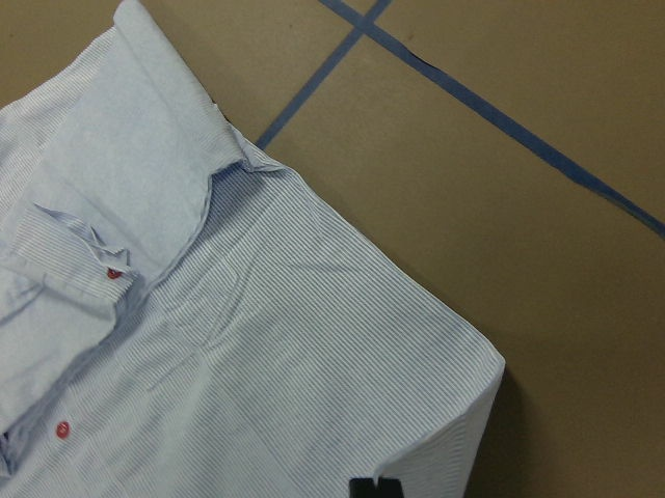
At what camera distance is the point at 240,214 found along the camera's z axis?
0.366 metres

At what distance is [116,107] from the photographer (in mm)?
424

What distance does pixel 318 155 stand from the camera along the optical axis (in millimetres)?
356

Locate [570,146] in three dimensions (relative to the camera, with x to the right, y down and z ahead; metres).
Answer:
(0.148, -0.063, 0.299)

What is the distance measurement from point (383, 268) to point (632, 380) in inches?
6.12

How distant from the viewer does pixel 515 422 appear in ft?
0.916

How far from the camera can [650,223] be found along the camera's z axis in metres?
0.277

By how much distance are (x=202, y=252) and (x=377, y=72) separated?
0.189 metres

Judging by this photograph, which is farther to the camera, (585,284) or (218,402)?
(218,402)

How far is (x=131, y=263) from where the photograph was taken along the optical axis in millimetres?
386

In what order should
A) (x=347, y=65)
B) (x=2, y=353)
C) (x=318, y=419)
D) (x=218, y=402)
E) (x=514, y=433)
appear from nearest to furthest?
(x=514, y=433) < (x=318, y=419) < (x=218, y=402) < (x=347, y=65) < (x=2, y=353)

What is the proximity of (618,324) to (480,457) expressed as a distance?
0.110 meters

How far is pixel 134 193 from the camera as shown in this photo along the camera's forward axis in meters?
0.399

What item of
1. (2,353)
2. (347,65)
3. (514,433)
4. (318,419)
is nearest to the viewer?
(514,433)

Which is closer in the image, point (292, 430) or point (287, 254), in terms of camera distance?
point (292, 430)

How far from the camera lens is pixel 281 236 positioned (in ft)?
1.153

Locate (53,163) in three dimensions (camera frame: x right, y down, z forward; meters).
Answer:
(-0.256, -0.077, 0.438)

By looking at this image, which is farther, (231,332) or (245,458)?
(231,332)

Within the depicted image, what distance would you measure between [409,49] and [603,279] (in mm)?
204

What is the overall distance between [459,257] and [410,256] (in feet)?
0.103

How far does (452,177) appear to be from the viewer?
320 mm

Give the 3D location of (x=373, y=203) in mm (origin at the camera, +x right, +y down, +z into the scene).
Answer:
(28, -30, 335)

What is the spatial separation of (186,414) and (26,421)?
15.2 cm
